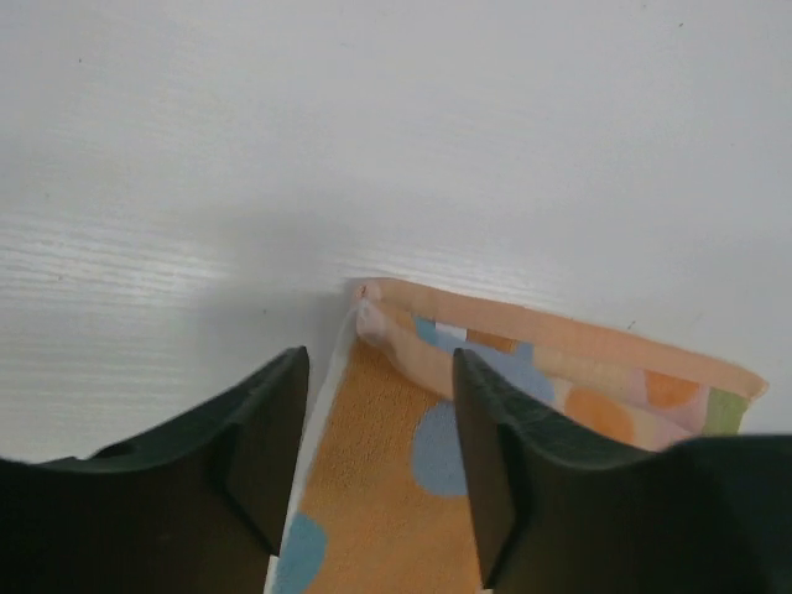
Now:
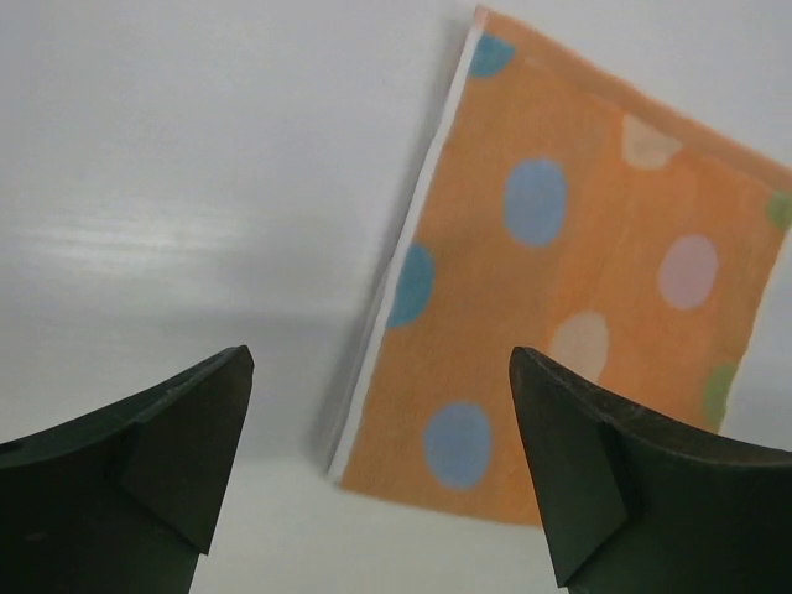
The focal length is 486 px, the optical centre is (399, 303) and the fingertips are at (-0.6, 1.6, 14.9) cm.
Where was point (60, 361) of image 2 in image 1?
out of view
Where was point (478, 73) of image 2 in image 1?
[365, 341]
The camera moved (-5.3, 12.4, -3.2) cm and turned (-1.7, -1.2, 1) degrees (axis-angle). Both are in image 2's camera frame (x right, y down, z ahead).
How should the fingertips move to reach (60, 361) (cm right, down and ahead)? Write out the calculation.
In image 1: out of view, so can't triangulate
Estimated depth ≈ 21.2 cm
Right of the camera ≈ -15.0 cm
Down from the camera ≈ 2.6 cm
Offset = (right, down, depth) - fingertips = (-15.0, 2.6, 21.2) - (-0.6, 1.6, 14.9) = (-14.4, 1.0, 6.3) cm
Would the fingertips close on that exact spot? no
